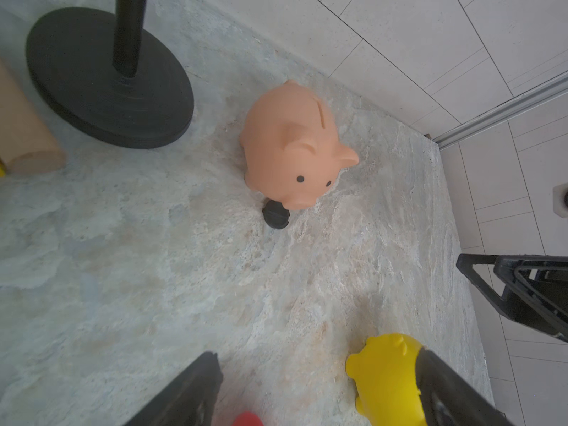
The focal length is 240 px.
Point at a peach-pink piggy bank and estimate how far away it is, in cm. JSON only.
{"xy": [295, 153], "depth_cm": 20.9}
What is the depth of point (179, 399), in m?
0.068
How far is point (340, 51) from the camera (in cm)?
40.3
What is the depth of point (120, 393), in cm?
17.2
